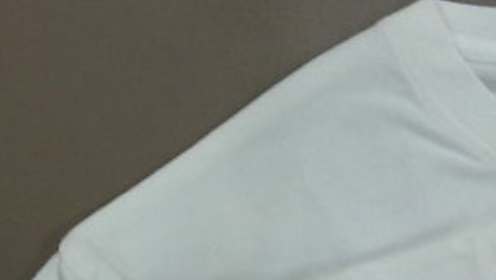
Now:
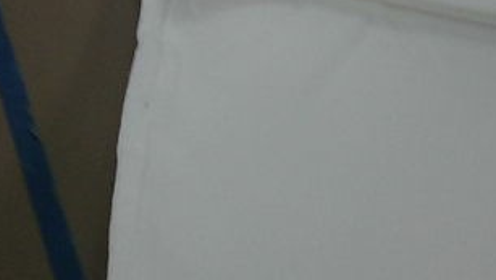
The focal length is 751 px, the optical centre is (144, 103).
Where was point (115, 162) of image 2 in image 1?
out of view
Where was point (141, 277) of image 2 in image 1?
out of view
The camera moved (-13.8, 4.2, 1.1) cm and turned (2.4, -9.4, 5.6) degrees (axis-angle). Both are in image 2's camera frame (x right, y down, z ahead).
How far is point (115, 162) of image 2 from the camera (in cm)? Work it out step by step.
Match in image 1: out of view, so can't triangulate
Depth by eye ≈ 27.9 cm
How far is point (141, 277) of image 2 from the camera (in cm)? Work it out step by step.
Match in image 1: out of view, so can't triangulate
Depth by eye ≈ 23.9 cm
